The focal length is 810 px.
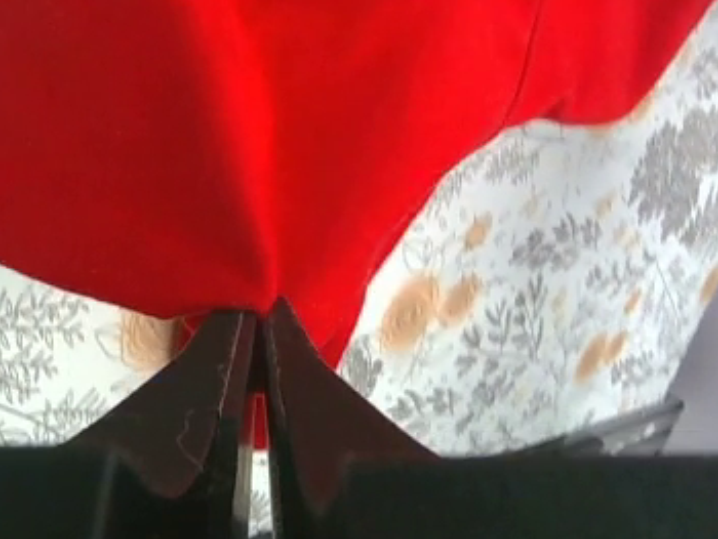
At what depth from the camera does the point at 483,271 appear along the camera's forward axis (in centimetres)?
42.5

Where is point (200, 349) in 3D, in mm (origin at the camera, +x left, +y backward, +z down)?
(22, -108, 11)

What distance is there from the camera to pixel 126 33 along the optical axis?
160mm

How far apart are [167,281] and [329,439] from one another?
8.6cm

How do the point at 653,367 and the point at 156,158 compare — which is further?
the point at 653,367

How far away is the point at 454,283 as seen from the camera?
0.41 m

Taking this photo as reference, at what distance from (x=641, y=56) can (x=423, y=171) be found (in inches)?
6.99

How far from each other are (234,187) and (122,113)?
29 millimetres

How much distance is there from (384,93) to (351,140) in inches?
0.63

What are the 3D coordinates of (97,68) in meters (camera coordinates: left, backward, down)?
(0.054, -0.160, -0.042)

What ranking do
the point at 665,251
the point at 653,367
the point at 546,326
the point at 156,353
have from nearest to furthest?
the point at 156,353 → the point at 546,326 → the point at 665,251 → the point at 653,367

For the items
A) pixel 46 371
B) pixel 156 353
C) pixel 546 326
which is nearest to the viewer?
pixel 46 371

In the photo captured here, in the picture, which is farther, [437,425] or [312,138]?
[437,425]

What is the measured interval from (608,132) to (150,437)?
16.83 inches

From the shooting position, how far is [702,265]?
0.71m

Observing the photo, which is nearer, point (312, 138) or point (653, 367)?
point (312, 138)

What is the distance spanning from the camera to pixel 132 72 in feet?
0.53

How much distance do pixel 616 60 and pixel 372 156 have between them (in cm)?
17.4

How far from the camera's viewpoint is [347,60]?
0.21m

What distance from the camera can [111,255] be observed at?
162 millimetres

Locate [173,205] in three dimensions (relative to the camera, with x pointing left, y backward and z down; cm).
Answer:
(3.8, -16.1, -1.3)

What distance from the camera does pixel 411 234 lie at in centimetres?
35.7

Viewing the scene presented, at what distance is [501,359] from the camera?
489 millimetres
